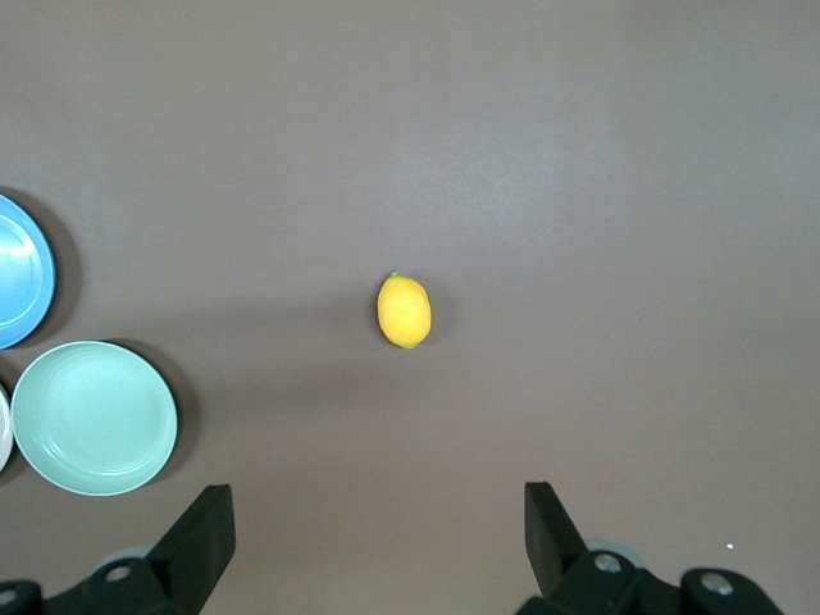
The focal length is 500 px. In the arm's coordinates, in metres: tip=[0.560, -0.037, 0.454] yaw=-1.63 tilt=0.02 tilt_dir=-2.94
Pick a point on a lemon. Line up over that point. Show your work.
Lemon: pixel (405, 317)
Where the gripper would land: (398, 316)
Gap right in the image ≈ 0.008 m
Gap up in the image ≈ -0.001 m
Image right, in the arm's axes = (cos(yaw), sin(yaw)) = (cos(-1.63), sin(-1.63)) = (-0.059, -0.998)
Image up, in the arm's axes = (-sin(yaw), cos(yaw)) = (0.998, -0.059)
Move = gap right * image right + gap up * image up = 0.008 * (-0.059, -0.998) + (-0.001) * (0.998, -0.059) = (-0.001, -0.008) m
Goal = tip + move = (0.560, -0.037) + (-0.001, -0.008) = (0.559, -0.045) m
Length of the move = sqrt((-0.001)^2 + (-0.008)^2) = 0.008 m
Lined up to begin with (within 0.02 m)? 0.008 < 0.02, so yes
